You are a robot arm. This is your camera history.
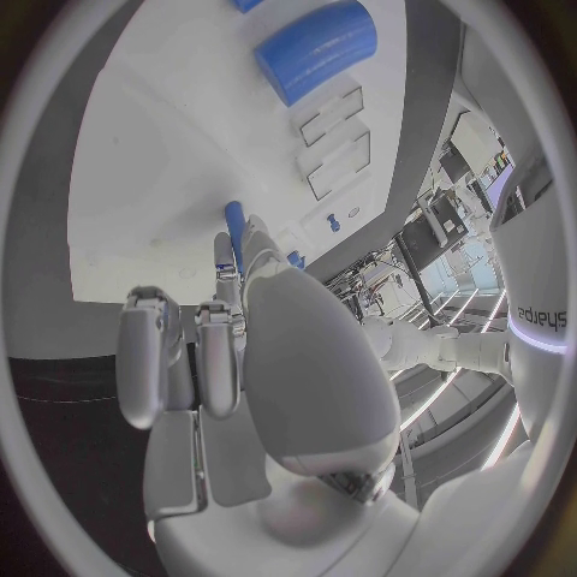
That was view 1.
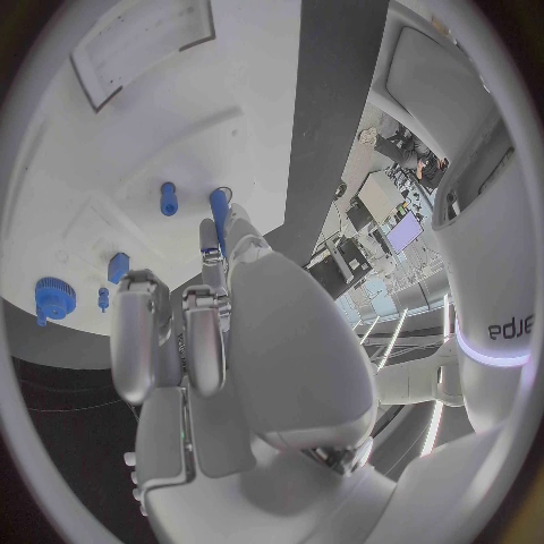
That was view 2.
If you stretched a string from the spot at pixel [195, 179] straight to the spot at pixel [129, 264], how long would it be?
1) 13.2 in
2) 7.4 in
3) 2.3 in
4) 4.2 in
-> 4) 4.2 in
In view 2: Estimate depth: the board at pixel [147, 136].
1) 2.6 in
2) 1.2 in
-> 1) 2.6 in
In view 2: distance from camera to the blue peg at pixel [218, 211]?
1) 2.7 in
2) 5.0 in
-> 2) 5.0 in
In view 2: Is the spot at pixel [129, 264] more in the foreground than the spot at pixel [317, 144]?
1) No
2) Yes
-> 2) Yes
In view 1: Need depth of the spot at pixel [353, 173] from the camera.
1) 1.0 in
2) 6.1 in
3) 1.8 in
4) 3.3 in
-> 2) 6.1 in
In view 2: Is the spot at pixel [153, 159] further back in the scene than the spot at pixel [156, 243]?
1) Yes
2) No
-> 2) No
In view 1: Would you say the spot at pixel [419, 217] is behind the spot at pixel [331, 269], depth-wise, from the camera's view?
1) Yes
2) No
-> 1) Yes
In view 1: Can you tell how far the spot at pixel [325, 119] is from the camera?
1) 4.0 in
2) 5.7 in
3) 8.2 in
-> 1) 4.0 in
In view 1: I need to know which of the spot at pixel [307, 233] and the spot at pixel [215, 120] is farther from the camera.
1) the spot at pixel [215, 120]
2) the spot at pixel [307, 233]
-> 2) the spot at pixel [307, 233]
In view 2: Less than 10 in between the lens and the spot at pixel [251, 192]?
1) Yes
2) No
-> 1) Yes
